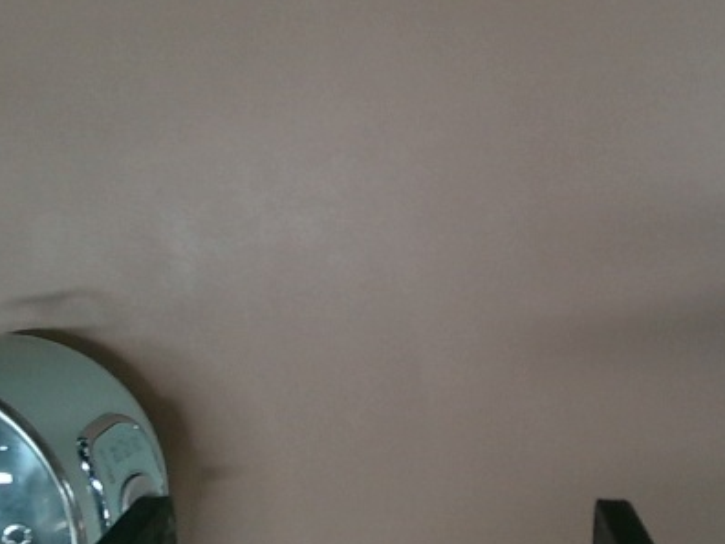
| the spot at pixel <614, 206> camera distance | 522 mm |
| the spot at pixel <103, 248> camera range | 595 mm |
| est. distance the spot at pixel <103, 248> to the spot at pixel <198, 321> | 98 mm |
